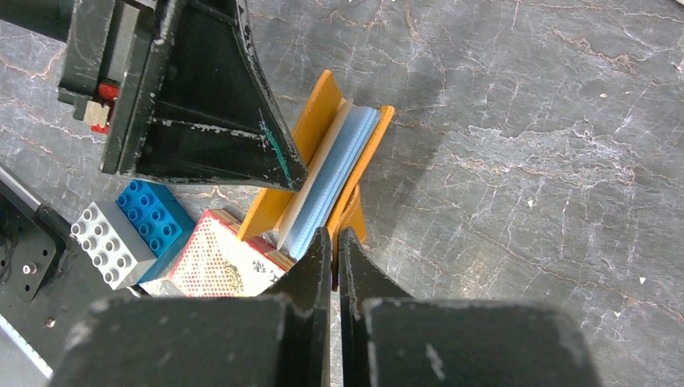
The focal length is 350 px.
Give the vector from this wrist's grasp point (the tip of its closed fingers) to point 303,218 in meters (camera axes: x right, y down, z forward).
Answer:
(-0.018, -0.004, 0.040)

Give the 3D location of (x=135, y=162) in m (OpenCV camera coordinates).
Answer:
(-0.070, -0.011, 0.119)

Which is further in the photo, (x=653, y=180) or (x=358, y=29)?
(x=358, y=29)

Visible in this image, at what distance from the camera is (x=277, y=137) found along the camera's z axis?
0.501 feet

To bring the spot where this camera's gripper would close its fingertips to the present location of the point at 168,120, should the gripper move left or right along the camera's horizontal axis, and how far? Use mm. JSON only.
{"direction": "left", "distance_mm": 62}

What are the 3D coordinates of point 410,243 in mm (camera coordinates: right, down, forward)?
(47, 33, 236)

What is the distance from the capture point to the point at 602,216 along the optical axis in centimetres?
20.4

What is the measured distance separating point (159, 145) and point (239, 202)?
14.4 cm

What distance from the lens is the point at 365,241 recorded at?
0.244 meters

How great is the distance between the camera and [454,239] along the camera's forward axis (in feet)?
0.747

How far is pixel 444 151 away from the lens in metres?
0.230

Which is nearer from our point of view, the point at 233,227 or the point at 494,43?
the point at 494,43

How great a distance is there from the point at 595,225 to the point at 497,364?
0.730ft

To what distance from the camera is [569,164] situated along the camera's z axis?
0.210m

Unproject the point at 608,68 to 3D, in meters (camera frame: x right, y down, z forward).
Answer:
(0.159, -0.075, 0.205)

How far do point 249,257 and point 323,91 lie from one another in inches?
5.10

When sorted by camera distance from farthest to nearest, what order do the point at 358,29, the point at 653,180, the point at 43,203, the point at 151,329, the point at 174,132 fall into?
the point at 43,203 > the point at 358,29 > the point at 653,180 > the point at 174,132 > the point at 151,329

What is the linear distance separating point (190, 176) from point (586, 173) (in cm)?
21.8

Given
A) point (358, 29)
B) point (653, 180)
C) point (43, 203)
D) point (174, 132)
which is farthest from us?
point (43, 203)

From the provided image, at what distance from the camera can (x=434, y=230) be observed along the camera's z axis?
231 mm

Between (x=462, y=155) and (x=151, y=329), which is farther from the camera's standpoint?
(x=462, y=155)

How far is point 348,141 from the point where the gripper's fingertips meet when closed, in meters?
0.057

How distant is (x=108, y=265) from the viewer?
25.8 cm

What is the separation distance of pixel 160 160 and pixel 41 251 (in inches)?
11.28

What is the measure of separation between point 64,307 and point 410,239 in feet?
1.048

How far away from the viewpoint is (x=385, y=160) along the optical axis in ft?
0.792

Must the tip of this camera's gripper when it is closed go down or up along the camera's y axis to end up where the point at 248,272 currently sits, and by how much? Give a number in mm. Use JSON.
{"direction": "down", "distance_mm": 38}
